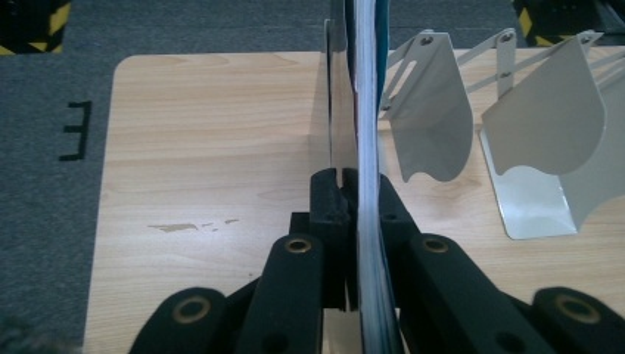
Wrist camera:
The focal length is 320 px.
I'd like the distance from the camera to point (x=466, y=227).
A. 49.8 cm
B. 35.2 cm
B. 35.2 cm
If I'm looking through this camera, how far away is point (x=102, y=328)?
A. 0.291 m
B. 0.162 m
A. 0.291 m
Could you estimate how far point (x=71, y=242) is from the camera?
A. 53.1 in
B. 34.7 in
B. 34.7 in
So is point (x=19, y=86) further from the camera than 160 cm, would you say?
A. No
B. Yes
A. No
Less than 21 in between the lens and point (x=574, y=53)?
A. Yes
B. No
A. Yes
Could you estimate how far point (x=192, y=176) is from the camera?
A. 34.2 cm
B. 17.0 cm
A. 34.2 cm
